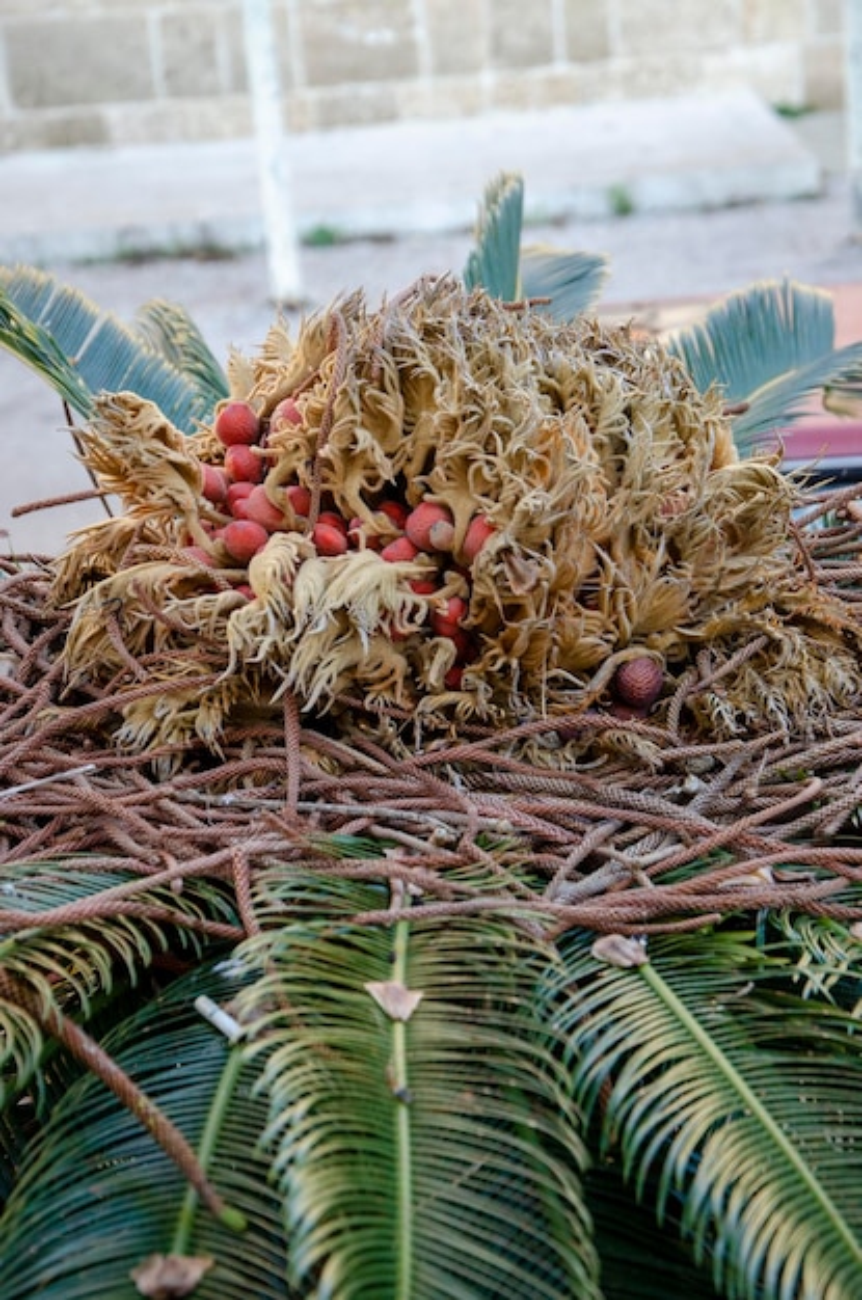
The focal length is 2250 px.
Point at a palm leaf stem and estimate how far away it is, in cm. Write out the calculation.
Pixel: (206, 1149)
Edge pixels: (177, 1253), (237, 1047)
Apparent size = √((237 − 177)² + (1253 − 1047)²) = 215 px
Real size ≈ 11.9 cm
Distance from the camera = focal length × real size ÷ apparent size = 2250 × 11.9 ÷ 215 = 124.5 cm
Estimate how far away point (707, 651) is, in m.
1.518
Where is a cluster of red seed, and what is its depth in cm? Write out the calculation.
Pixel: (329, 526)
Edge pixels: (202, 464), (468, 588)
Apparent size = √((468 − 202)² + (588 − 464)²) = 293 px
Real size ≈ 19.2 cm
Distance from the camera = focal length × real size ÷ apparent size = 2250 × 19.2 ÷ 293 = 147.4 cm
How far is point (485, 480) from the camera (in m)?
1.425
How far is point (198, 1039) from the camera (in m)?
1.288
